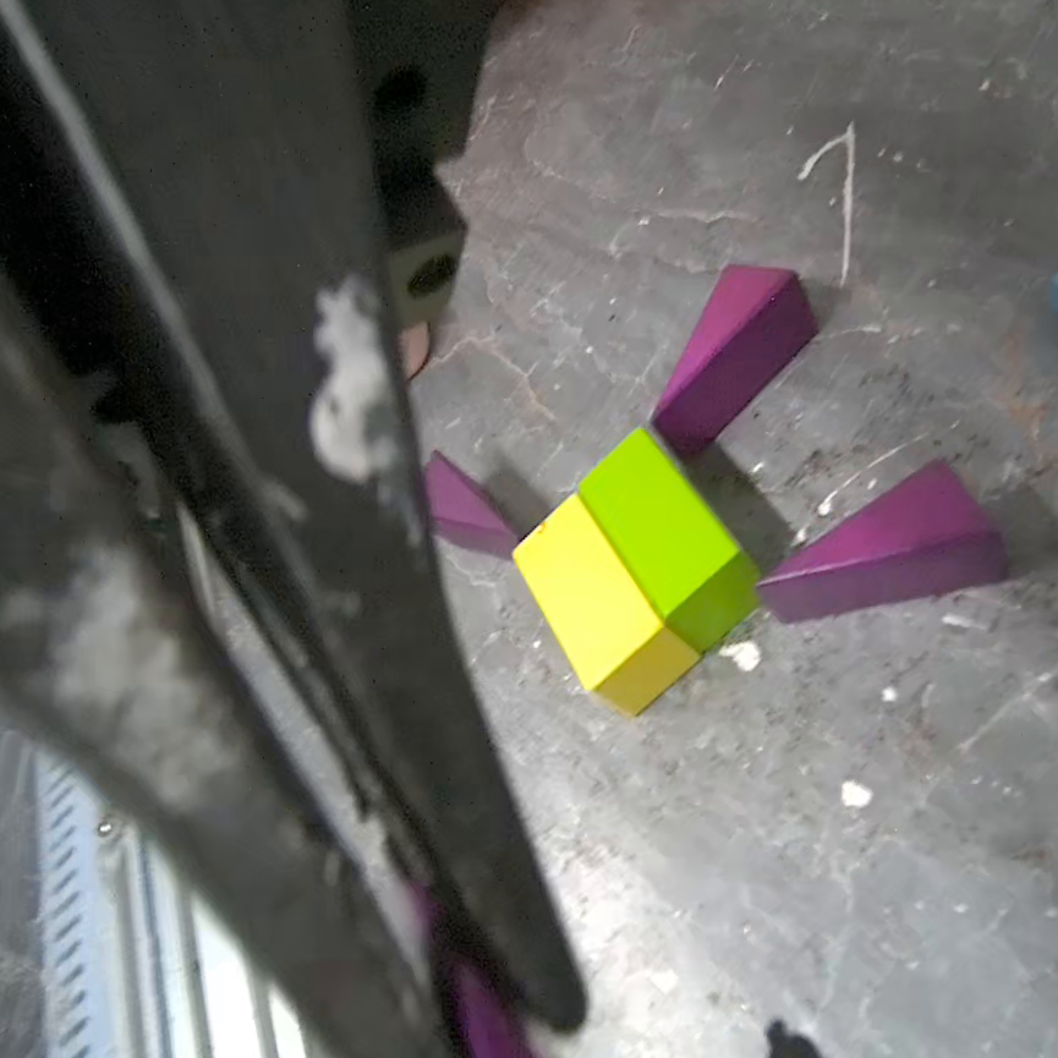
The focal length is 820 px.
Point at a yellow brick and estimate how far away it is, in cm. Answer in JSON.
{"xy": [629, 656], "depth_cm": 23.9}
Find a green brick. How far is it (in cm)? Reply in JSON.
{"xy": [678, 549], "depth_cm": 24.3}
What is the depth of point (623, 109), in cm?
37.9
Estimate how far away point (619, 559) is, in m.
0.25
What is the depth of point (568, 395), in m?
0.33
